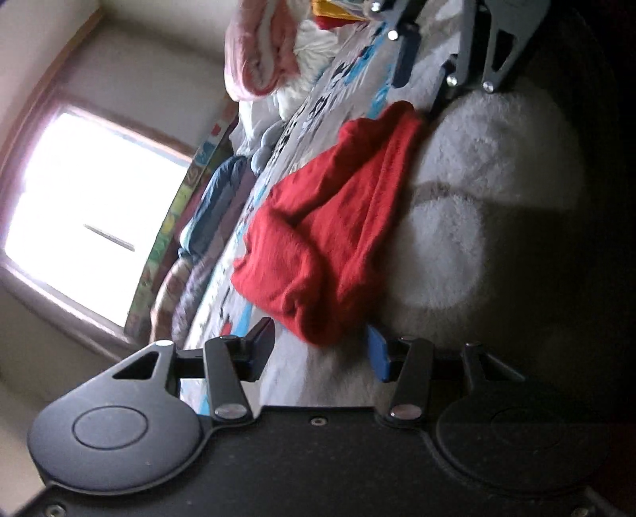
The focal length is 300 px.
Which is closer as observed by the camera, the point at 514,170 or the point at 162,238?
the point at 514,170

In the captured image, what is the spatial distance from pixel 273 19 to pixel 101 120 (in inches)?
59.15

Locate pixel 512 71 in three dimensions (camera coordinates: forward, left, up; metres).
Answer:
(0.105, -0.098, 0.093)

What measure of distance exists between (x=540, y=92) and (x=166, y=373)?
0.598 feet

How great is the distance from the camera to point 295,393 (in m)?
0.163

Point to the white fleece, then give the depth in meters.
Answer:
[497,159], 0.107 meters

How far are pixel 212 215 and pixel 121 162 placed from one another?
1.034m

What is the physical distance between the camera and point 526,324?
0.074 metres

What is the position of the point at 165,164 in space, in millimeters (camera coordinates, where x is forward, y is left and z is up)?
(1792, 1078, 628)

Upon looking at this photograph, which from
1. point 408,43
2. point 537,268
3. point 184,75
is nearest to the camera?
point 537,268

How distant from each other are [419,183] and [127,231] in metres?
2.049

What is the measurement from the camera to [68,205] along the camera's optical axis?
149.4 centimetres

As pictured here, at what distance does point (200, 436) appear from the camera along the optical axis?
0.049 m

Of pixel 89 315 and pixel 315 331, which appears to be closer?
pixel 315 331

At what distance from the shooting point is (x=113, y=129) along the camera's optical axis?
5.103ft

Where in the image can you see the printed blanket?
[318, 99]

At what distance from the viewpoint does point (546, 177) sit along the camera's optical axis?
3.25 inches

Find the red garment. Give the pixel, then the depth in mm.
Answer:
(334,234), 184 mm

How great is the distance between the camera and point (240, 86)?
39.21 inches

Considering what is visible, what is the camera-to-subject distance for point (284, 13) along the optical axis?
813mm
